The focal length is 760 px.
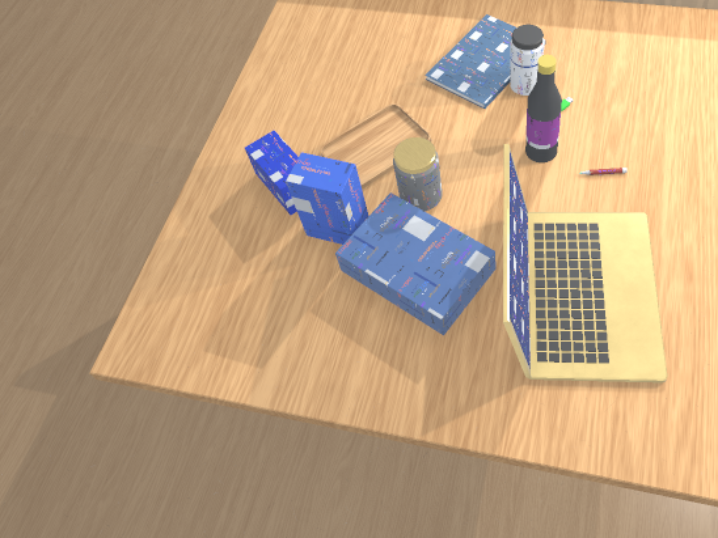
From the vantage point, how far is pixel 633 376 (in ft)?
3.744

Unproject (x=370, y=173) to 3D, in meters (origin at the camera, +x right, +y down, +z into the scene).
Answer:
(0.021, -0.182, 1.438)

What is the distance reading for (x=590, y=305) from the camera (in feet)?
3.977

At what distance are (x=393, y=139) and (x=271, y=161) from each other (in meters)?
0.248

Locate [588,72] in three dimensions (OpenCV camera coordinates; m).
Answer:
(0.467, -0.399, 1.490)

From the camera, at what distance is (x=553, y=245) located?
1281 millimetres

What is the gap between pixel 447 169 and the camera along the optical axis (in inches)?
55.83

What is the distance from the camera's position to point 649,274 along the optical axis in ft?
4.017

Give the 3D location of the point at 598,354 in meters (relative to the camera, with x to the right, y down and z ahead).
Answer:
(0.374, 0.134, 1.169)

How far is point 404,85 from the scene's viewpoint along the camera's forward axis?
60.96 inches

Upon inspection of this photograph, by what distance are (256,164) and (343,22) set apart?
471mm

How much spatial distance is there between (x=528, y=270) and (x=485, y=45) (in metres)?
0.560

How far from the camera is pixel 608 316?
47.18 inches

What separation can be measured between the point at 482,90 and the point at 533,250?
0.391 m

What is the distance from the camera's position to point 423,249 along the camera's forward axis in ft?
4.147

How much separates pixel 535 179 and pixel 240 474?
44.84 inches

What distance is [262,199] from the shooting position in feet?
4.755

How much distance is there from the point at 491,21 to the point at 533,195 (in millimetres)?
466
